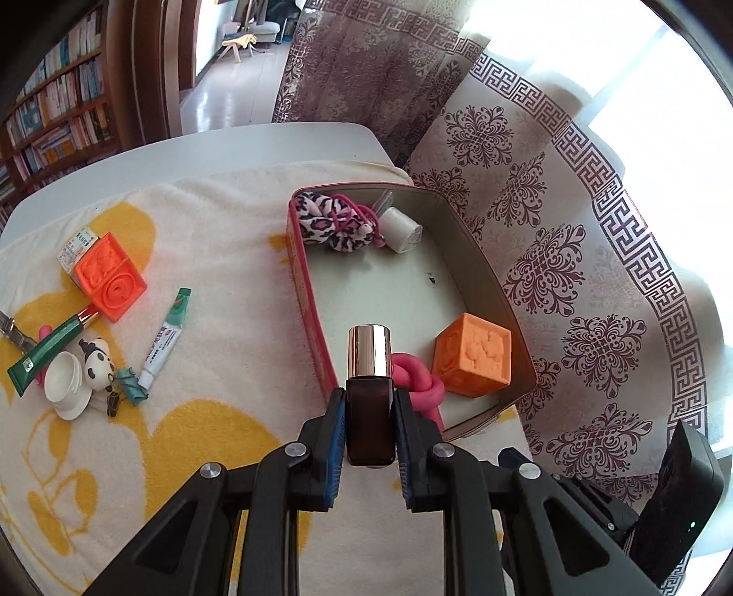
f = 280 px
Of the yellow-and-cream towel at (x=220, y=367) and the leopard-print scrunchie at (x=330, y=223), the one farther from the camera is the leopard-print scrunchie.
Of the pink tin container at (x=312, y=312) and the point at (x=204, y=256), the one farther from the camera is the point at (x=204, y=256).
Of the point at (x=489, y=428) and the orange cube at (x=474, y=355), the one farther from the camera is the point at (x=489, y=428).
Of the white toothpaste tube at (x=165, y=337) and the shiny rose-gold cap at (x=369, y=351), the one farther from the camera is the white toothpaste tube.
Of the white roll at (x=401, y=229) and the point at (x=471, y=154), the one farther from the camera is the point at (x=471, y=154).
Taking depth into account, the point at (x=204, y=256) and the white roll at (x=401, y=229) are 8.0 in apart.
